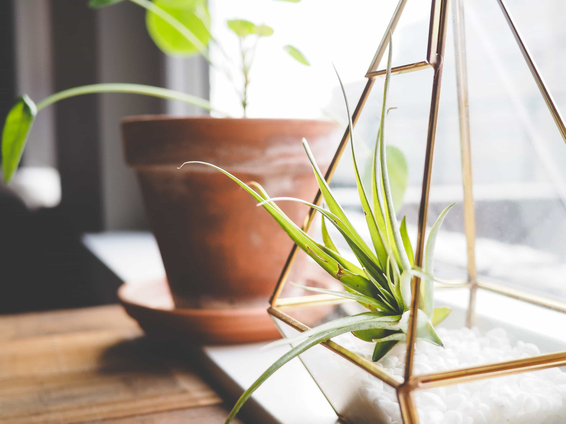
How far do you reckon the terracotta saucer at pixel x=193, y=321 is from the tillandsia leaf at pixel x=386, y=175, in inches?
8.1 inches
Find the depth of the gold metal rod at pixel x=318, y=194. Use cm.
39.8 centimeters
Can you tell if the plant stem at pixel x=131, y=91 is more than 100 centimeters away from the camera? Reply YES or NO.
NO
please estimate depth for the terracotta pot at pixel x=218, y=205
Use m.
0.501 meters
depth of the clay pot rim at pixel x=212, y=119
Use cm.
49.3 centimeters
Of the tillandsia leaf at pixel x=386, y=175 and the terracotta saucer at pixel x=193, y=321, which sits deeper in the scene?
The terracotta saucer
